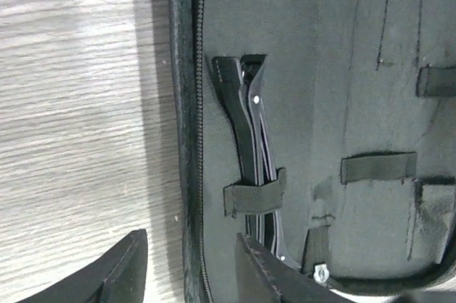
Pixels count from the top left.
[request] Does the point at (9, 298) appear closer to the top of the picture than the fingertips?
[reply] No.
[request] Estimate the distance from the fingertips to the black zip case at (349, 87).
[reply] 13.0 cm.
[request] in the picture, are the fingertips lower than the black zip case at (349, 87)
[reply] Yes.
